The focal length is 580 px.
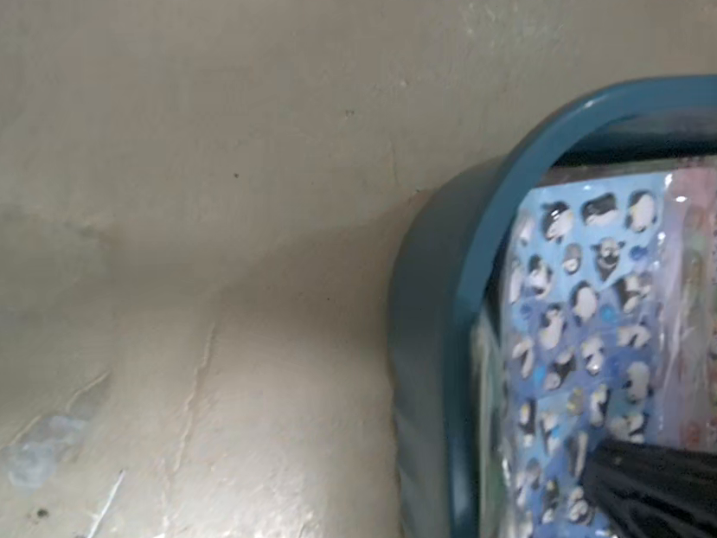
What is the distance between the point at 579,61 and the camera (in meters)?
0.175

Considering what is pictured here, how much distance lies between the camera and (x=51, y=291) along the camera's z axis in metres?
0.142

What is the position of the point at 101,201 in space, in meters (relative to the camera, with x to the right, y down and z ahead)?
(-0.057, -0.014, 0.144)

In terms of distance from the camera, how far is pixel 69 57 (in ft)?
0.460

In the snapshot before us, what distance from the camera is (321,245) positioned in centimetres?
15.7

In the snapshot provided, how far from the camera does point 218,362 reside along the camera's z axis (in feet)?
0.501

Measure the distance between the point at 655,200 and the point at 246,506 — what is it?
5.41 inches

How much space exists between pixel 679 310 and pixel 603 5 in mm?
91

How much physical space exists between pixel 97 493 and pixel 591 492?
0.419 ft

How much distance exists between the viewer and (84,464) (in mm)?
146

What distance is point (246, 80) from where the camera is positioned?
15.0 cm

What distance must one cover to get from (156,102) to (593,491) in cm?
14.6

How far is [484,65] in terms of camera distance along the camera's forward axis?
16.6 cm

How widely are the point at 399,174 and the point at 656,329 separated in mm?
87

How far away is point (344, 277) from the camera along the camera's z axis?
16.0 cm

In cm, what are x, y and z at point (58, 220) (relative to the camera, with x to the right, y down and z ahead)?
(-6.5, -0.9, 14.2)

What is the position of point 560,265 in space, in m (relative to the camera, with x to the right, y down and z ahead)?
(0.054, -0.001, 0.148)

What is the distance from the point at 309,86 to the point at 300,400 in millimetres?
76
